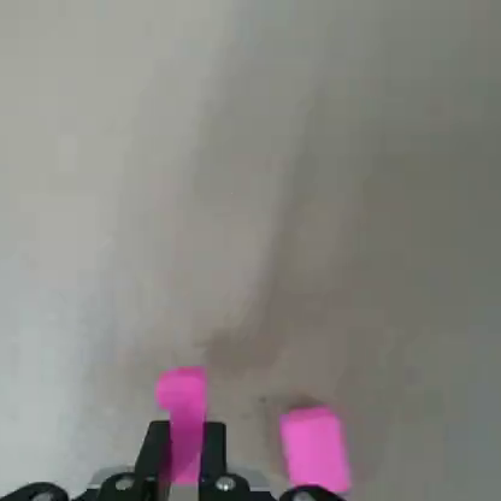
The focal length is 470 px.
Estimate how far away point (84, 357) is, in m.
0.206
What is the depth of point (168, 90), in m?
0.194
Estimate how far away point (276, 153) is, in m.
0.195
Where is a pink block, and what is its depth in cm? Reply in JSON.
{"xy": [312, 430], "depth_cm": 19.3}
